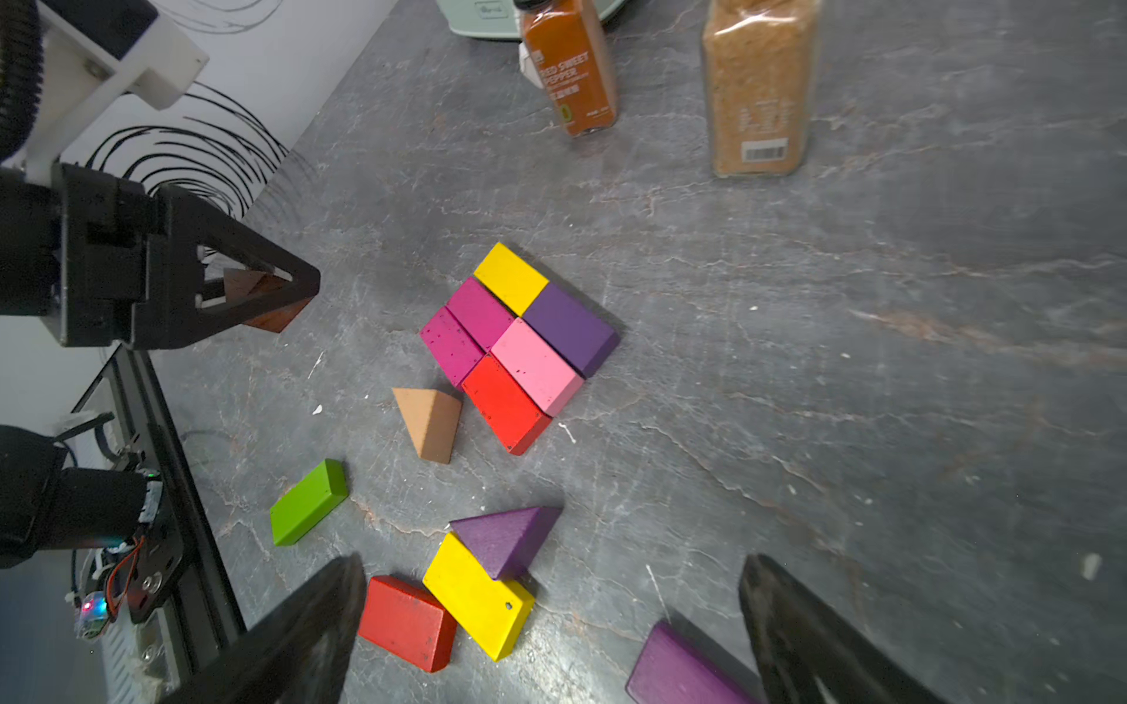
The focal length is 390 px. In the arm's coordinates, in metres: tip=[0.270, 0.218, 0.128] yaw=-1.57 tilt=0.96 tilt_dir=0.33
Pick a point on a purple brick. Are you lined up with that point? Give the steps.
Purple brick: at (677, 672)
Where the gripper would land if lowered straight down: (655, 558)
Error right in the picture ≈ 0.008 m
Error up in the picture ≈ -0.039 m
Picture right, in the arm's axes = (cos(yaw), sin(yaw)) = (cos(-1.57), sin(-1.57)) = (0.001, -1.000)
Picture up, in the arm's axes = (-sin(yaw), cos(yaw)) = (1.000, 0.001)
Move = error right × picture right + error up × picture up = 0.008 × (0.001, -1.000) + (-0.039) × (1.000, 0.001) = (-0.039, -0.008) m
New position = tip + move = (0.270, 0.218) + (-0.039, -0.008) = (0.231, 0.210) m
Distance to move = √((-0.039)² + (-0.008)²) = 0.040 m
Lined up (within 0.02 m)? 0.040 ≥ 0.02, so no
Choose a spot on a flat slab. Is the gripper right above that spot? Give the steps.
Flat slab: at (519, 348)
Where the gripper would land if lowered straight down: (655, 558)
Error right in the picture ≈ -0.073 m
Error up in the picture ≈ 0.112 m
Picture right, in the arm's axes = (cos(yaw), sin(yaw)) = (cos(-1.57), sin(-1.57)) = (0.001, -1.000)
Picture up, in the arm's axes = (-sin(yaw), cos(yaw)) = (1.000, 0.001)
Move = error right × picture right + error up × picture up = -0.073 × (0.001, -1.000) + 0.112 × (1.000, 0.001) = (0.112, 0.073) m
New position = tip + move = (0.270, 0.218) + (0.112, 0.073) = (0.382, 0.291) m
Distance to move = √(0.112² + 0.073²) = 0.134 m
Lined up (within 0.02 m)? 0.134 ≥ 0.02, so no
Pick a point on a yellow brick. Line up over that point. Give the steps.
Yellow brick: at (479, 595)
Where the gripper would land if lowered straight down: (655, 558)
Error right in the picture ≈ -0.091 m
Error up in the picture ≈ -0.018 m
Picture right, in the arm's axes = (cos(yaw), sin(yaw)) = (cos(-1.57), sin(-1.57)) = (0.001, -1.000)
Picture up, in the arm's axes = (-sin(yaw), cos(yaw)) = (1.000, 0.001)
Move = error right × picture right + error up × picture up = -0.091 × (0.001, -1.000) + (-0.018) × (1.000, 0.001) = (-0.018, 0.091) m
New position = tip + move = (0.270, 0.218) + (-0.018, 0.091) = (0.252, 0.309) m
Distance to move = √((-0.018)² + 0.091²) = 0.093 m
Lined up before the move (within 0.02 m)? 0.093 ≥ 0.02, so no
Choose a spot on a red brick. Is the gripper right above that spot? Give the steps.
Red brick: at (406, 623)
Where the gripper would land if lowered straight down: (655, 558)
Error right in the picture ≈ -0.140 m
Error up in the picture ≈ -0.034 m
Picture right, in the arm's axes = (cos(yaw), sin(yaw)) = (cos(-1.57), sin(-1.57)) = (0.001, -1.000)
Picture up, in the arm's axes = (-sin(yaw), cos(yaw)) = (1.000, 0.001)
Move = error right × picture right + error up × picture up = -0.140 × (0.001, -1.000) + (-0.034) × (1.000, 0.001) = (-0.034, 0.140) m
New position = tip + move = (0.270, 0.218) + (-0.034, 0.140) = (0.236, 0.358) m
Distance to move = √((-0.034)² + 0.140²) = 0.144 m
Lined up (within 0.02 m)? 0.144 ≥ 0.02, so no
